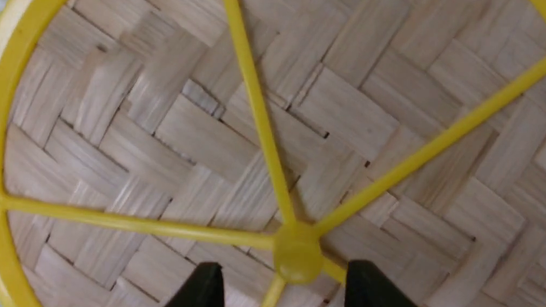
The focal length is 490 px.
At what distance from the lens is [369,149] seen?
0.15 metres

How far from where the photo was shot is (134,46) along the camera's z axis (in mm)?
151

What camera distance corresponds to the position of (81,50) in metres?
0.15

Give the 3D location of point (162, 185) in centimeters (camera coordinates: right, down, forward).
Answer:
(-3.5, 1.0, 15.5)

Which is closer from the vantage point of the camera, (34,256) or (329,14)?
(329,14)

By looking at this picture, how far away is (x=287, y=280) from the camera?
14.5cm

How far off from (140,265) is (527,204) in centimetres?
13.0

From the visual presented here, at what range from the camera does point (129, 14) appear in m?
0.15

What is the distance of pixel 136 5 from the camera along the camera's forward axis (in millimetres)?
150

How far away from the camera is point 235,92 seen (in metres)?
0.15

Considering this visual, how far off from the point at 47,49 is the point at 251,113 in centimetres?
6.7

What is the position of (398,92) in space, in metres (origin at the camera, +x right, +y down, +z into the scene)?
(0.038, -0.018, 0.150)

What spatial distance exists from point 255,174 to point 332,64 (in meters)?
0.04

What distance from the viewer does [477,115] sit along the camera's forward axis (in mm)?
152

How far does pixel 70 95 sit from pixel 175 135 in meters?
0.04

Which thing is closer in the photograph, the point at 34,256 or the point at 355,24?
the point at 355,24

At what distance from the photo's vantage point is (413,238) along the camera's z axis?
158 millimetres

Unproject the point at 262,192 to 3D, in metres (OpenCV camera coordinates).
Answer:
(-0.003, 0.012, 0.153)

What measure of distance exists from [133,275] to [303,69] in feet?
0.29

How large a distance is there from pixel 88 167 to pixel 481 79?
126 millimetres
